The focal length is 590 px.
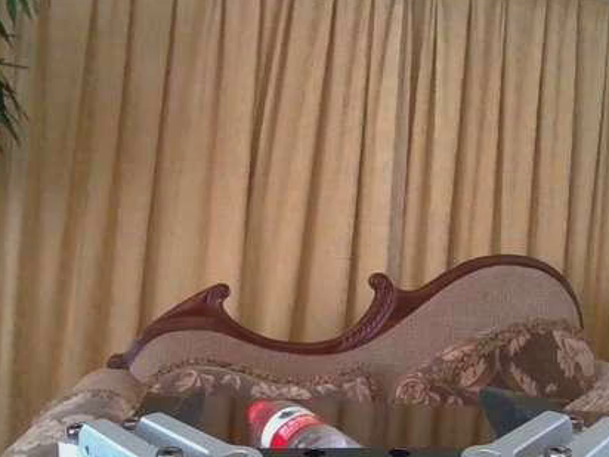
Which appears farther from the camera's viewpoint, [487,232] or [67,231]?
[487,232]

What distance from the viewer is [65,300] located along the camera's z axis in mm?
2411

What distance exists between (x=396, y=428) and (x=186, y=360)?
1.133m

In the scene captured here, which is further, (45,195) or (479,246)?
(479,246)

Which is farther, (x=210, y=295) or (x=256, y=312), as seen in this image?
(x=256, y=312)

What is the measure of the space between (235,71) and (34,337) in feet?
4.552

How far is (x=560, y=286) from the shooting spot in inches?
84.20

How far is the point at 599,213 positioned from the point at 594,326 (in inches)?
21.71

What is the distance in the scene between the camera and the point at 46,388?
237.1 cm

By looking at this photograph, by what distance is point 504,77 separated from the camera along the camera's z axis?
277.6 centimetres

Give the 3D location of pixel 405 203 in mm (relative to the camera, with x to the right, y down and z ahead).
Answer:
(460, -112, 2662)

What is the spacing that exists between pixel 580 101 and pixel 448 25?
0.745 meters

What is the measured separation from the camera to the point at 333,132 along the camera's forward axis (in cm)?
261.0

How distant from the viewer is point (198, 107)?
2526 mm

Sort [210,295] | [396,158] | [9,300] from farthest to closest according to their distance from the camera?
[396,158] → [9,300] → [210,295]

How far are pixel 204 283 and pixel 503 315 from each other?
1.224m

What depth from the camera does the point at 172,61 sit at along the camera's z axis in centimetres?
250.9

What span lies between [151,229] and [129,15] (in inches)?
35.15

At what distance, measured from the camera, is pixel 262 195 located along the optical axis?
2.561 meters

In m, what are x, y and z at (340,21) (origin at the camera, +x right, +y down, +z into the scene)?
(0.160, -0.913, 2.630)

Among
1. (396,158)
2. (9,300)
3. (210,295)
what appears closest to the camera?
(210,295)

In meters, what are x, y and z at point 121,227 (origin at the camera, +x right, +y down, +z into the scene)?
(-0.760, -0.004, 2.443)

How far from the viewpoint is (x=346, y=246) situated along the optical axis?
8.396 feet
